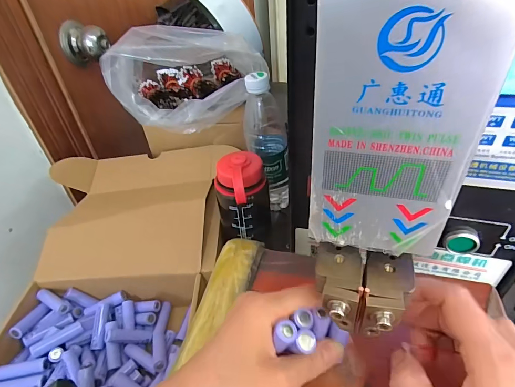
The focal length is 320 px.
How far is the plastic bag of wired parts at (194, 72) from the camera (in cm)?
50.7
